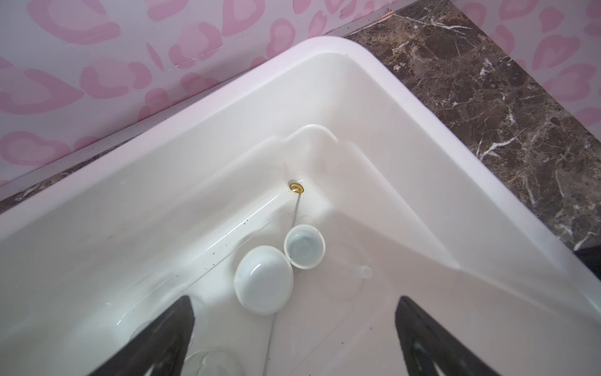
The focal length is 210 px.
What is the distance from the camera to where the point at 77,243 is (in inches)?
5.06

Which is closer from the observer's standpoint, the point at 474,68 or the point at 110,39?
the point at 110,39

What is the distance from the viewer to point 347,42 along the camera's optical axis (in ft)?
0.469

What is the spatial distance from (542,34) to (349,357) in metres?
0.625

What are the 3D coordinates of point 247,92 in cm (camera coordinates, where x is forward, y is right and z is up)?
(13.1, -2.8, 5.5)

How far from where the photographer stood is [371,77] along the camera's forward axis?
137mm

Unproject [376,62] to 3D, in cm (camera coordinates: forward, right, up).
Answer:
(13.9, 5.5, 7.7)

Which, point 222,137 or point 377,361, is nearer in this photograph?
point 222,137

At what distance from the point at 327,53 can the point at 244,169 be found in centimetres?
11.4

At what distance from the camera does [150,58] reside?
0.883 feet

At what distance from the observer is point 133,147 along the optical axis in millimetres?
116

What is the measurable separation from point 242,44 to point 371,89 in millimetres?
268

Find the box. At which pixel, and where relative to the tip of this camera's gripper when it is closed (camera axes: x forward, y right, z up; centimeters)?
(421, 109), offset (3.4, 7.9, 9.5)

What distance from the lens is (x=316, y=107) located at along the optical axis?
18.7 centimetres

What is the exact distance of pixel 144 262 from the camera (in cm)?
19.8

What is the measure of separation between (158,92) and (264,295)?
0.995 feet

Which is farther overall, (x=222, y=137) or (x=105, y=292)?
(x=105, y=292)

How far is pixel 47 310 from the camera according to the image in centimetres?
14.8
